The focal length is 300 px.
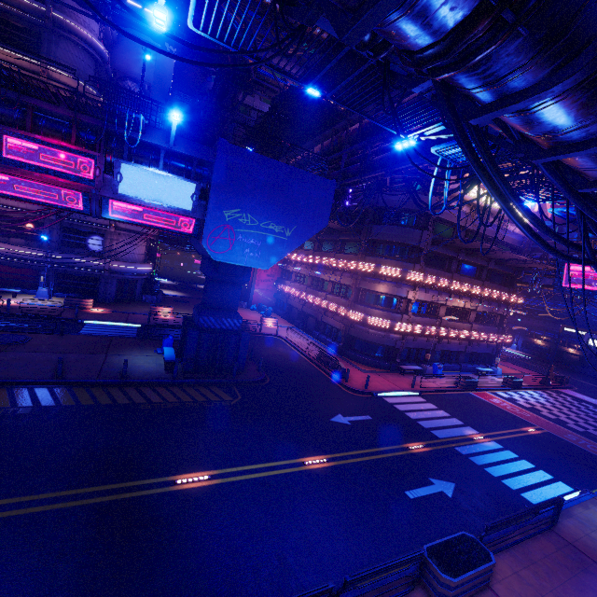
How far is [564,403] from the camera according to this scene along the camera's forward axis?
2933cm

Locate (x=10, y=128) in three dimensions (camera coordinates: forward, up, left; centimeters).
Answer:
(1170, 667, 1128)

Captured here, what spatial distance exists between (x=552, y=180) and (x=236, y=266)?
53.6 ft

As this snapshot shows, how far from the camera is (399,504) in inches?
450

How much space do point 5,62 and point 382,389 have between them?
44209 mm

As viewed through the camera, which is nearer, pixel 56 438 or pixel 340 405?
pixel 56 438

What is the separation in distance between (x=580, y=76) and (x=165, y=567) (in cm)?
1186

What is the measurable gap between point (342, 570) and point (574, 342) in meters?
62.8

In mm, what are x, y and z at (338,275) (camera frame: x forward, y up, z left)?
(32750, 2507, -4350)

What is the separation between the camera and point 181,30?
63.7ft

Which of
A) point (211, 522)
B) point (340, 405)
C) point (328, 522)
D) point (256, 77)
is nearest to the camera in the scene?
point (211, 522)

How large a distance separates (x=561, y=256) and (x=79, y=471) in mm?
14873

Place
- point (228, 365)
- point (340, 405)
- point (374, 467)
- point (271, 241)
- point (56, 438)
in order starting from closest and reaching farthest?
point (56, 438) → point (374, 467) → point (271, 241) → point (340, 405) → point (228, 365)

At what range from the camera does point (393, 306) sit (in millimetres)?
27969

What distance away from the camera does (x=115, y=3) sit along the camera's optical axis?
2194 centimetres

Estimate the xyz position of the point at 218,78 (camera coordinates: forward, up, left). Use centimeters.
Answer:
(2409, 1773, 644)

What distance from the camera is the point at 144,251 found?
116 ft

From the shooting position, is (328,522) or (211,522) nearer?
(211,522)

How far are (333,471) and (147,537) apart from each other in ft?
23.4

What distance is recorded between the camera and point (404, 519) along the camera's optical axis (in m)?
10.8

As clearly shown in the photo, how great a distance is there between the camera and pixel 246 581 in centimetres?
767

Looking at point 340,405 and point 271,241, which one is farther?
point 340,405

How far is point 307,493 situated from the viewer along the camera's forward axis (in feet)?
36.2
